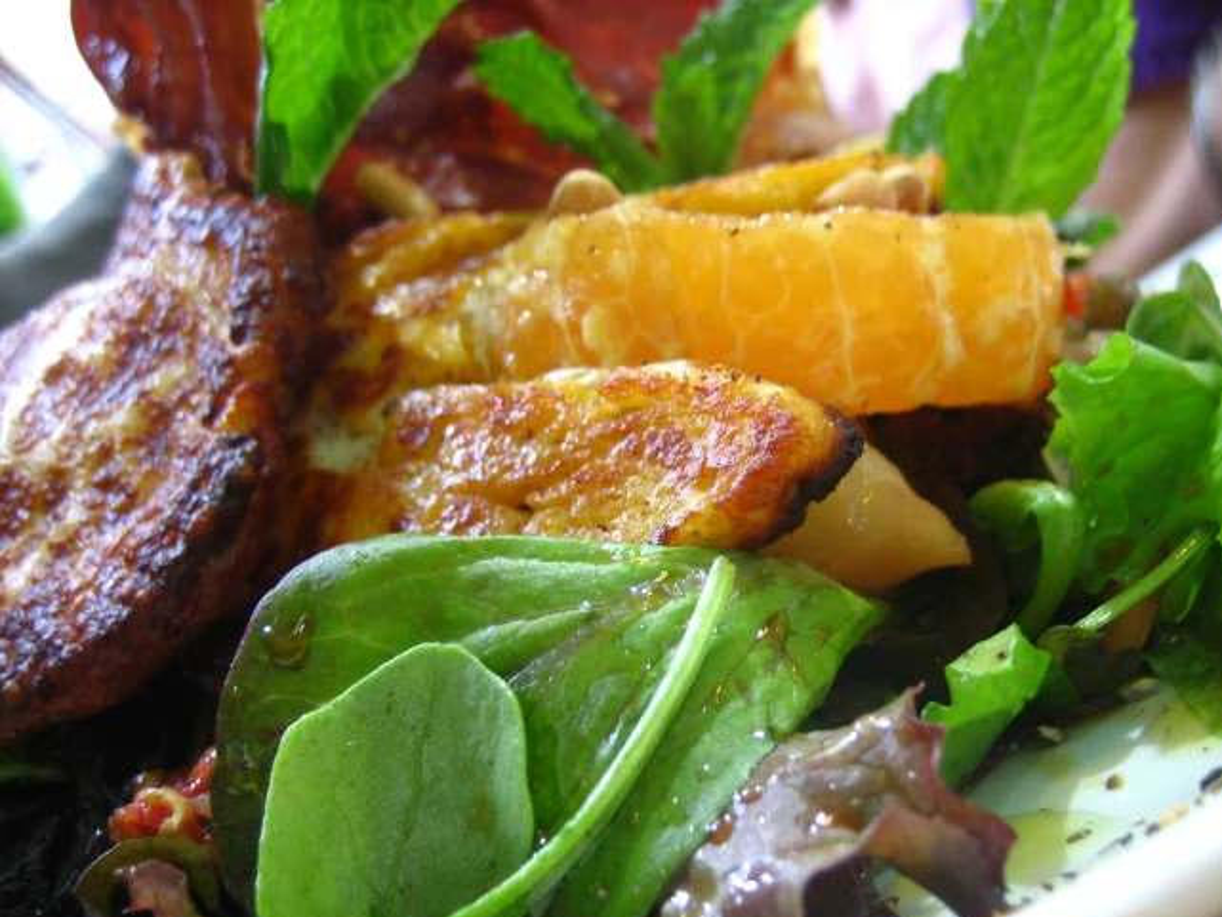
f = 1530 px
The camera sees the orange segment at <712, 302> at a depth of 151 mm.
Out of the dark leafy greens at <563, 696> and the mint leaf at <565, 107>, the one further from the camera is the mint leaf.
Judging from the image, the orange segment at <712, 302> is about 72 mm long.
